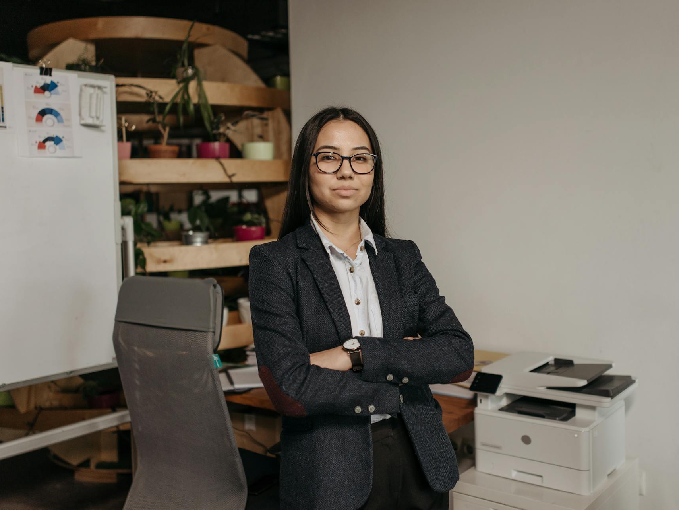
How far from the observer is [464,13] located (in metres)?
2.58

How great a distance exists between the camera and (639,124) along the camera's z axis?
7.21 feet

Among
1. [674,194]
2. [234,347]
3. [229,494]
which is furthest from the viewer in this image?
[234,347]

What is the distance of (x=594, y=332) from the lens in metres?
2.35

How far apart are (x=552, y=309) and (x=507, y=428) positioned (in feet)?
1.94

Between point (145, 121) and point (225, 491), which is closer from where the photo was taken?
point (225, 491)

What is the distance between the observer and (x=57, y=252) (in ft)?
7.65

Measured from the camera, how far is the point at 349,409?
4.46ft

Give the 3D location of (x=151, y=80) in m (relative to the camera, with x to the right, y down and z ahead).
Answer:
(-0.89, -0.83, 3.00)

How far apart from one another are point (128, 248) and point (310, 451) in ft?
4.91

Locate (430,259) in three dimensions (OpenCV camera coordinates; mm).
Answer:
(399, 18, 2780)

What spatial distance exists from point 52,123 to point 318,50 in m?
1.34

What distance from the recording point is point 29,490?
10.3 feet

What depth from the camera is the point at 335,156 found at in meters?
1.49

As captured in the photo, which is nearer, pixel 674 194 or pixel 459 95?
pixel 674 194

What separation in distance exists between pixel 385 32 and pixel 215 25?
1.11 meters

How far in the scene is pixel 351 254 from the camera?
1.55 meters

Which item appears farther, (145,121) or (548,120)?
(145,121)

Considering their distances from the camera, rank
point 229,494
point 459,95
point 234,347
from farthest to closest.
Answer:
point 234,347
point 459,95
point 229,494

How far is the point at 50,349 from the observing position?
7.61ft

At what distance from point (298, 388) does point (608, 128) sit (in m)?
1.57

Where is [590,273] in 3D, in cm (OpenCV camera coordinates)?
(92, 7, 234)

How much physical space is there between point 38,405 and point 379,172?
2.48 m
